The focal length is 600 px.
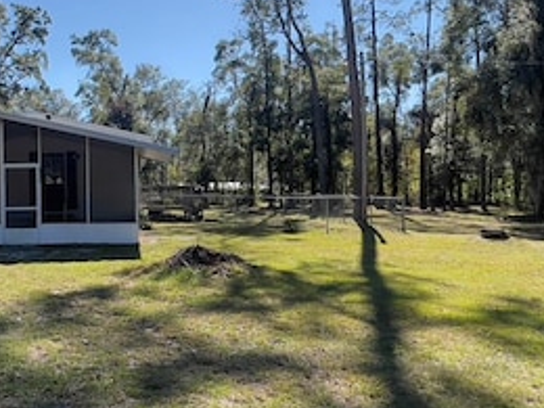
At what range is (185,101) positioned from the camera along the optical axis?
48.6 metres

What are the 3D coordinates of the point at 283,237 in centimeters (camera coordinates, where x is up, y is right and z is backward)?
(-80, 15, -1496)

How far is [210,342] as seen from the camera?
5.30 metres

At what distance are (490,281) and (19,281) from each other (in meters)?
6.53

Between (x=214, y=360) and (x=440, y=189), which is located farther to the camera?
(x=440, y=189)

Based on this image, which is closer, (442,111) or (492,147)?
(492,147)

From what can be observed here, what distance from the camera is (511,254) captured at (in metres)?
12.8

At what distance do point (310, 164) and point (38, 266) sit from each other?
31.2m

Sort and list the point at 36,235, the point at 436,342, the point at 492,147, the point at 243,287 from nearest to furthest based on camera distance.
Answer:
the point at 436,342 < the point at 243,287 < the point at 36,235 < the point at 492,147

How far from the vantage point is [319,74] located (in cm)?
3632

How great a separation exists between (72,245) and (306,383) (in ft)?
30.1

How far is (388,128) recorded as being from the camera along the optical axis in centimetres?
4375

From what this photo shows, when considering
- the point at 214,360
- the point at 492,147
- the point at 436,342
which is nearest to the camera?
the point at 214,360

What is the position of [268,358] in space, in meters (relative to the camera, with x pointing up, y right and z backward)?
(-1.24, -0.07, -4.94)

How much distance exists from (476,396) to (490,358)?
100 cm

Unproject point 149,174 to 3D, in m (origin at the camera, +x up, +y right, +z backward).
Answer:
(2.46, -10.44, -49.43)

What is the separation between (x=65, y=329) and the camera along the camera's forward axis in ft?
17.9

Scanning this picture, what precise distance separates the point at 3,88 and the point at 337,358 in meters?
29.6

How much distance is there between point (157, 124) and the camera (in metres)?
46.9

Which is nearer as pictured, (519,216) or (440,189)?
(519,216)

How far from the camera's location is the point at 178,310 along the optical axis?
6426 millimetres

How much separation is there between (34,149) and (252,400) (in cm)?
1158

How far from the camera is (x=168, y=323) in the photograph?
5878 mm
